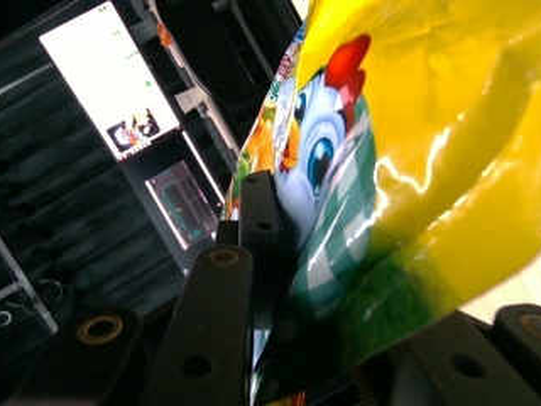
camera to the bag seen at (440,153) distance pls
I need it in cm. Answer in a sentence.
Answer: The bag seen at (440,153) has a depth from the camera of 5.2 cm.
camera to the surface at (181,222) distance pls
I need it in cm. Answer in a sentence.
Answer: The surface at (181,222) has a depth from the camera of 194.9 cm.
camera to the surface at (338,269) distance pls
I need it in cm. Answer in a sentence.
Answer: The surface at (338,269) has a depth from the camera of 6.4 cm.
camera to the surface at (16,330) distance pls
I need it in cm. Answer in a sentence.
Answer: The surface at (16,330) has a depth from the camera of 243.5 cm.
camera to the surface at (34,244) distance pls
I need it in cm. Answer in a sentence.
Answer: The surface at (34,244) has a depth from the camera of 244.8 cm.
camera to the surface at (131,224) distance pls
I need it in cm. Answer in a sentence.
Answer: The surface at (131,224) has a depth from the camera of 247.9 cm.
